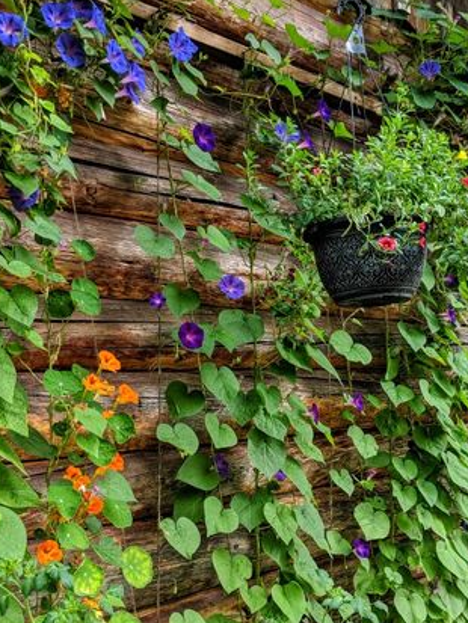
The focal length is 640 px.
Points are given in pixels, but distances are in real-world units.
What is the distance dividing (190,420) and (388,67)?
1357mm

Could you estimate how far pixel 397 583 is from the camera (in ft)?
5.16

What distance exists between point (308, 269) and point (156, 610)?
0.88 m

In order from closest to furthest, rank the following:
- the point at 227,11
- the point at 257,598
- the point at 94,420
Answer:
the point at 94,420 → the point at 257,598 → the point at 227,11

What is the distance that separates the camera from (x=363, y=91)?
6.62 feet

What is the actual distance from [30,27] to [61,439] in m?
0.75

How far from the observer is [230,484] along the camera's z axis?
1486mm

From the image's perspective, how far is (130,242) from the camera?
4.70ft

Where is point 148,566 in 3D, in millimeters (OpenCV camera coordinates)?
(-152, 453, 1112)

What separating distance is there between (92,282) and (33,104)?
33cm

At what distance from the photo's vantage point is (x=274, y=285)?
1.61m

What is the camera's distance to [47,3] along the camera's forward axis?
1226mm

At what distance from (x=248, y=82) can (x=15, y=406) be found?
107cm

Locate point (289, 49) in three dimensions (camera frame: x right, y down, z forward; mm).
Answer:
(155, -726, 1847)

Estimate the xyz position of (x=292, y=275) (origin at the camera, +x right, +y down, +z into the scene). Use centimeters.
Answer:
(15, -9, 169)

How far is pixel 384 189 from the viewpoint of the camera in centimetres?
144

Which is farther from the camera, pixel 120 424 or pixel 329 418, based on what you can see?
pixel 329 418

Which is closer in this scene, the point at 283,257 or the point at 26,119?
the point at 26,119

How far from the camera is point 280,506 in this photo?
4.66 feet

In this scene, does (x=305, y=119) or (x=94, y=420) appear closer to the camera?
(x=94, y=420)

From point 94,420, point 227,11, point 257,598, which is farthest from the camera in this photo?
point 227,11

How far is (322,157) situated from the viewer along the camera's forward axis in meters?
1.54

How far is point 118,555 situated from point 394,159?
40.9 inches
